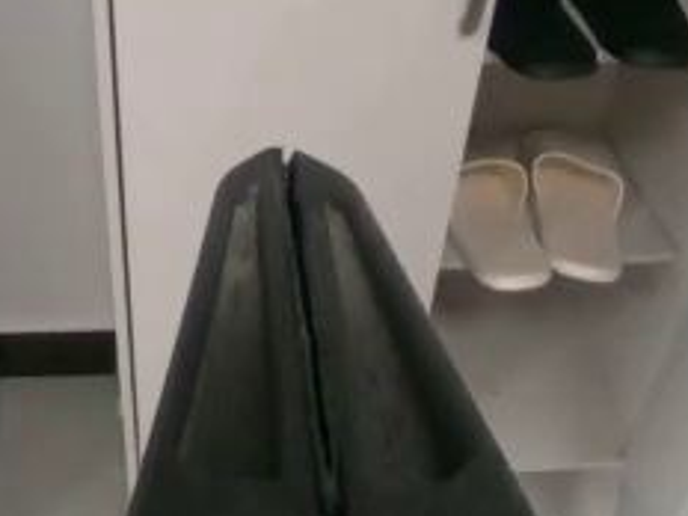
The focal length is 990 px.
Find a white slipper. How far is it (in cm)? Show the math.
Pixel: (576, 170)
Edge pixels: (535, 206), (621, 206)
Size in pixels = 621 - 535 = 86 px
Real size: about 7.8 cm
Distance from the camera = focal length * real size / size in pixels = 990 * 7.8 / 86 = 89.8 cm
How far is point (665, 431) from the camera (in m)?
0.896
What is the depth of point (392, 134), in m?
0.682
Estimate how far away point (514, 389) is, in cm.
102.4
